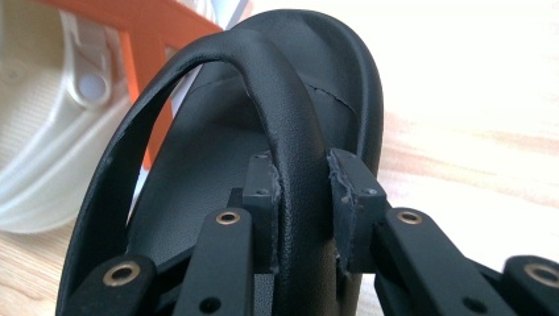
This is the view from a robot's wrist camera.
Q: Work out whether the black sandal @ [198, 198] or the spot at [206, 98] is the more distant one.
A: The spot at [206, 98]
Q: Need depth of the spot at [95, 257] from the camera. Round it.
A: About 16 centimeters
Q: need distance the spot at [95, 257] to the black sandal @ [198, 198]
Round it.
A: About 7 centimeters
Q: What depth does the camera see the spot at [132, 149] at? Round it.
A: About 17 centimeters
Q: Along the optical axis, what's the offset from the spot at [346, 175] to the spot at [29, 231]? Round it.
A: About 10 centimeters
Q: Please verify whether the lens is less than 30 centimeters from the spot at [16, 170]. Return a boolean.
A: True
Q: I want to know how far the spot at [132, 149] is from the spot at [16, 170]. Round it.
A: About 6 centimeters
